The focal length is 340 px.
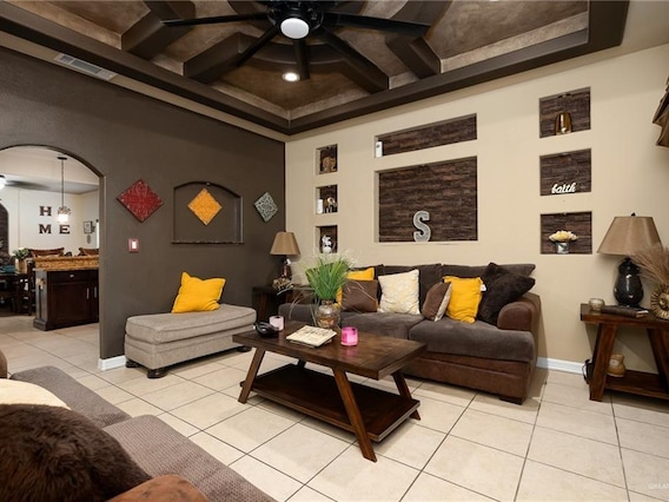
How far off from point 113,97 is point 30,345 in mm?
3211

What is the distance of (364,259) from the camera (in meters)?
4.61

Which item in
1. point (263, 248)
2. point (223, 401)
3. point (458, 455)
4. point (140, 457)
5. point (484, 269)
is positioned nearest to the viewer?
point (140, 457)

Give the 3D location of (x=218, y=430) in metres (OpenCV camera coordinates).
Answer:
(-0.77, 1.19, 2.27)

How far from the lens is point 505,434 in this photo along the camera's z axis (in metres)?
2.18

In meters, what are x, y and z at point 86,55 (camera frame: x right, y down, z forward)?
(-2.22, -1.75, 3.08)

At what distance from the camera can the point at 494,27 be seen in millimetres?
3245

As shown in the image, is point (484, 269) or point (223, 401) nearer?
point (223, 401)

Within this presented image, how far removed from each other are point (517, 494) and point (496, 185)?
286cm

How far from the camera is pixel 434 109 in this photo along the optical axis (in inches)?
159

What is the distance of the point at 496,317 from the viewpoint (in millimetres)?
2944

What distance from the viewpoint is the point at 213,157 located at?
14.7 feet

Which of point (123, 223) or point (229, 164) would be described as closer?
point (123, 223)

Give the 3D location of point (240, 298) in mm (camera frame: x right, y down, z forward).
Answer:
(-1323, 675, 4844)

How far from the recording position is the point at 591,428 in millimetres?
2227

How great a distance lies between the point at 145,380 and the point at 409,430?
244 cm

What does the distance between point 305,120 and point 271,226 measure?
5.40 feet

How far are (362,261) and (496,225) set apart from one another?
1.74 metres

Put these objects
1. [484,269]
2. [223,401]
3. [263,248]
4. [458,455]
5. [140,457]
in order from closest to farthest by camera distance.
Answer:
1. [140,457]
2. [458,455]
3. [223,401]
4. [484,269]
5. [263,248]

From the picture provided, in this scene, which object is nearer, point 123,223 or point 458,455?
point 458,455

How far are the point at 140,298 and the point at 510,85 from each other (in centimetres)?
457

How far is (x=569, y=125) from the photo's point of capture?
330 centimetres

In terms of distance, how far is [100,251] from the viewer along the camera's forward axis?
3.51 m
